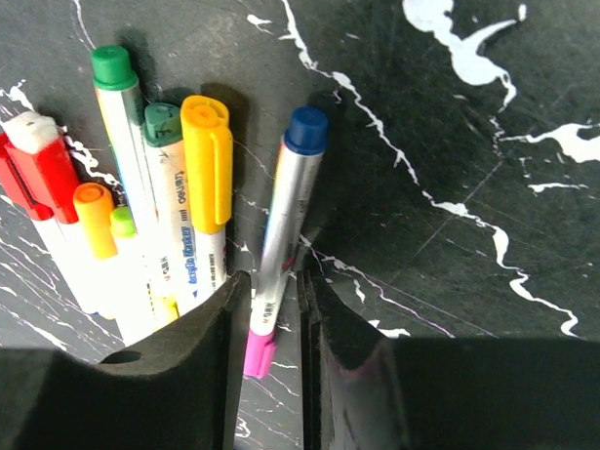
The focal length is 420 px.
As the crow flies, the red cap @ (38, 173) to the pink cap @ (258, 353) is 0.107 m.
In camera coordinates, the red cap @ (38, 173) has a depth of 0.133 m.
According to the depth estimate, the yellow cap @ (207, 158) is 0.109 m from the camera.
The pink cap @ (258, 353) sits 0.179 m from the camera.
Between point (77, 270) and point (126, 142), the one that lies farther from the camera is point (77, 270).
